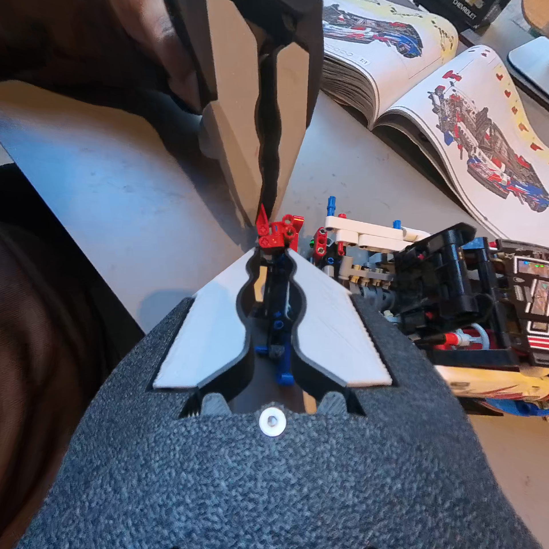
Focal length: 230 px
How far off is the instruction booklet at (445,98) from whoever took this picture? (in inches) The camera is 9.3 inches from the instruction booklet at (445,98).
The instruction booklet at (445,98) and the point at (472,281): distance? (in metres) About 0.214 metres.
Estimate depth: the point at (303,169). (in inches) Approximately 8.8 inches.
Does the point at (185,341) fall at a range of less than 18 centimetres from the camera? yes
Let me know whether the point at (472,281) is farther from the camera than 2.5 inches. yes
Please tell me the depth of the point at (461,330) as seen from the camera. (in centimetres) Approximately 14.2 centimetres.
